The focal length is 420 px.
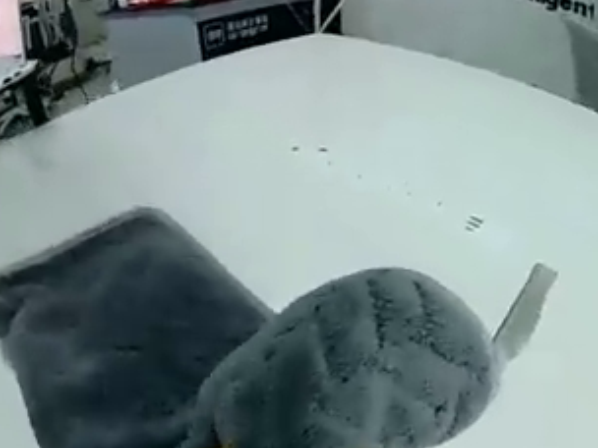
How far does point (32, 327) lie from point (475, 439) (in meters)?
0.22

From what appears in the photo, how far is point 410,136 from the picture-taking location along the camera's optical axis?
380 millimetres

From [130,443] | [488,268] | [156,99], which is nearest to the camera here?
[130,443]

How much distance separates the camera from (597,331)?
0.19 metres

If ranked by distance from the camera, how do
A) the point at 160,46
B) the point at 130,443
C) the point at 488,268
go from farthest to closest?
1. the point at 160,46
2. the point at 488,268
3. the point at 130,443

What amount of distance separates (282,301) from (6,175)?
1.155 feet

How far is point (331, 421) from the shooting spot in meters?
0.09

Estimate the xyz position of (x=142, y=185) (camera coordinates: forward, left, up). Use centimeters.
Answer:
(31.9, 12.7, 3.3)

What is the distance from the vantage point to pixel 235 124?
0.41 m

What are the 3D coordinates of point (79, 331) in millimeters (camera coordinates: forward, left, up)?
(174, 105, -51)

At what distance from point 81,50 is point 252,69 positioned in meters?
4.09

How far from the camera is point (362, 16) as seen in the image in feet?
8.15

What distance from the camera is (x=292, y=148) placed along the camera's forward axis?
1.190 ft

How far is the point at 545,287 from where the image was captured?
0.22 meters

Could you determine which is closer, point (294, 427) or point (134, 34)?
point (294, 427)

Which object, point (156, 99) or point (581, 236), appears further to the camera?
point (156, 99)

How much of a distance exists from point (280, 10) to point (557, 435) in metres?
2.54

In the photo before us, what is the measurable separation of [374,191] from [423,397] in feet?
0.73

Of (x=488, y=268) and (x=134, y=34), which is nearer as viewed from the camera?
(x=488, y=268)

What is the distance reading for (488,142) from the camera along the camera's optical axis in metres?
0.37

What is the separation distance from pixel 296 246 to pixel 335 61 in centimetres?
45.8

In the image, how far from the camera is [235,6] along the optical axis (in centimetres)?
206.4

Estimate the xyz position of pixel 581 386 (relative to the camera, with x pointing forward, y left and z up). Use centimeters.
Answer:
(16.2, -14.5, -7.8)
